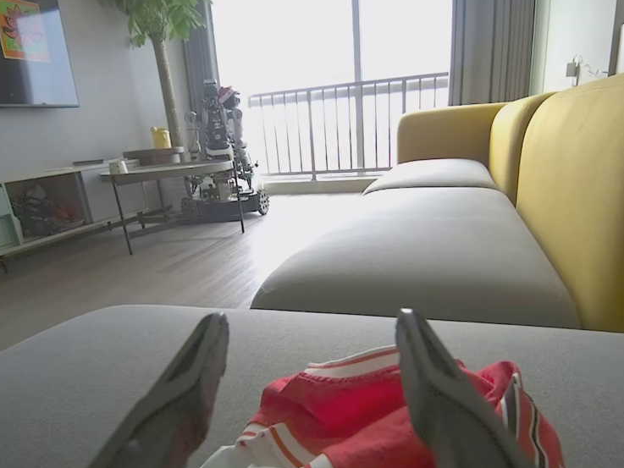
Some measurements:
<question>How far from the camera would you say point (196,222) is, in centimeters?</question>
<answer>It's 307.0 centimeters away.</answer>
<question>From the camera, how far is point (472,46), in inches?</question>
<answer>I'd say 126.6 inches.</answer>
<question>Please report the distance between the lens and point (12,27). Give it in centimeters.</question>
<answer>Roughly 232.2 centimeters from the viewpoint.</answer>
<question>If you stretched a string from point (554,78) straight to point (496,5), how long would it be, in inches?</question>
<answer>Close to 42.2 inches.</answer>
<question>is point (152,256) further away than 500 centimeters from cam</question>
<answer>No.</answer>
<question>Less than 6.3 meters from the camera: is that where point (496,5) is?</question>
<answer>Yes.</answer>
